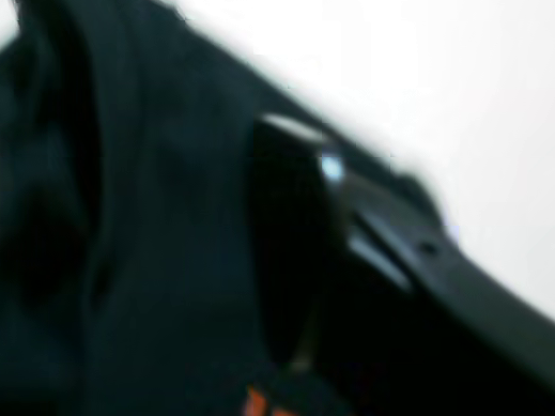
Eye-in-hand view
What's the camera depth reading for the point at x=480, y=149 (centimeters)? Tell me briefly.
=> It's 32.8 cm away.
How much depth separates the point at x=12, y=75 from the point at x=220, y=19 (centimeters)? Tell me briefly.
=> 8.3 cm farther.
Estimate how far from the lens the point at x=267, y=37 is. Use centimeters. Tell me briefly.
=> About 31.8 cm.
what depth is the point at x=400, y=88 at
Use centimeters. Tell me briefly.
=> Estimated at 33.0 cm.
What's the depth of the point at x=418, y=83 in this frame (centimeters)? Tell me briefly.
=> It's roughly 33.5 cm from the lens.
